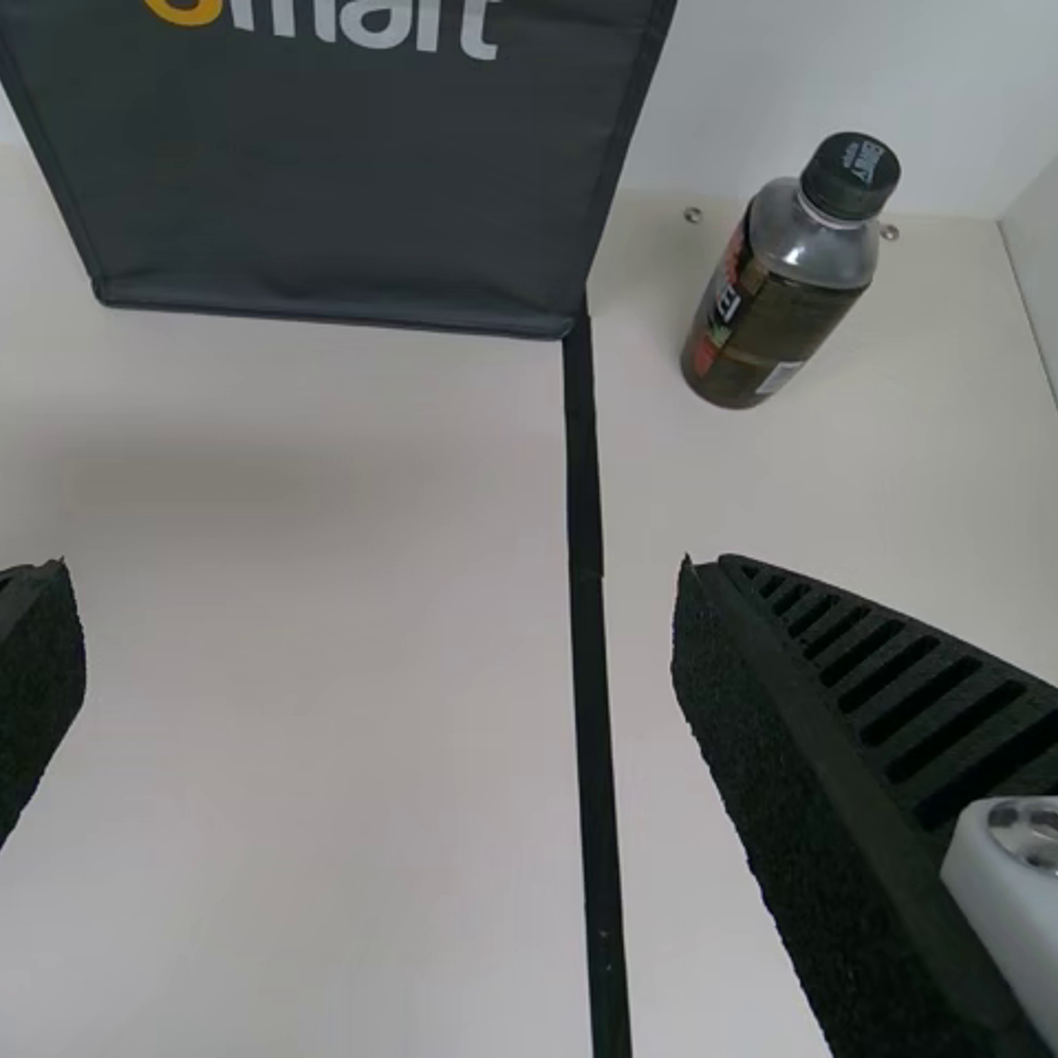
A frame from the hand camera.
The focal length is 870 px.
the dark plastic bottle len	16.4 centimetres
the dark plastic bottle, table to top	16.2 centimetres
